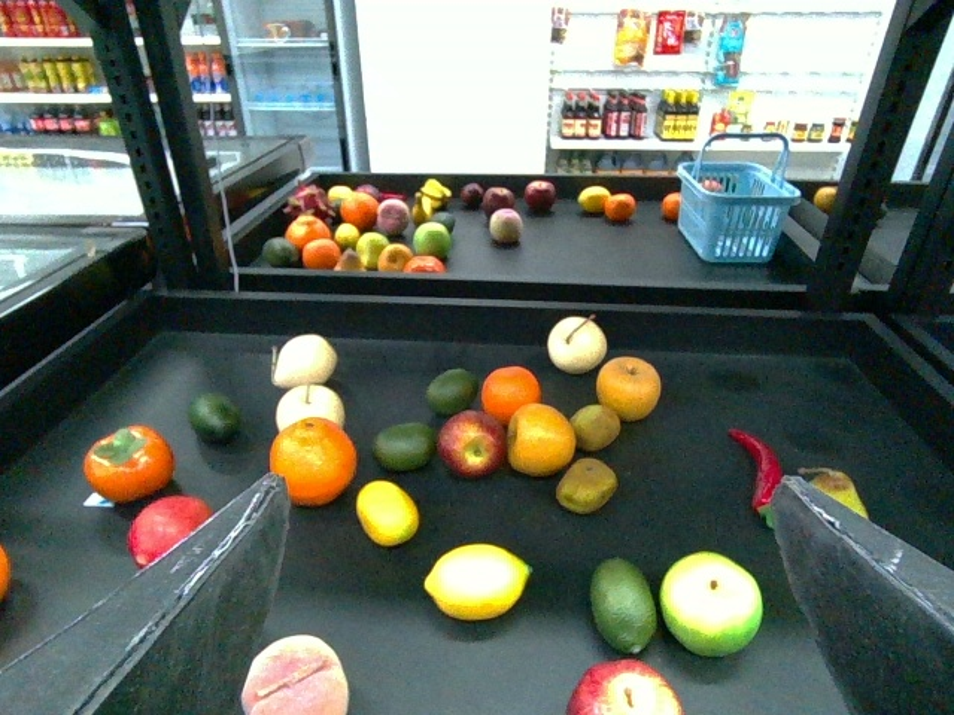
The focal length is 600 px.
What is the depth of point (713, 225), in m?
1.42
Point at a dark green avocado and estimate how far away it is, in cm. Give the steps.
Position in the image: (620, 604)
Edges: (592, 611), (653, 601)
Span in pixels = sqrt((653 - 592)^2 + (611 - 601)^2) = 62 px
Real span ≈ 5.5 cm
Depth = focal length * real span / span in pixels = 600 * 5.5 / 62 = 53.2 cm
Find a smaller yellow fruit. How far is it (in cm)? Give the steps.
Position in the image: (388, 511)
Edges: (361, 489), (411, 538)
Span in pixels = sqrt((411 - 361)^2 + (538 - 489)^2) = 70 px
Real span ≈ 7.7 cm
Depth = focal length * real span / span in pixels = 600 * 7.7 / 70 = 66.0 cm
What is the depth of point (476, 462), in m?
0.70
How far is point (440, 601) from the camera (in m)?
0.54
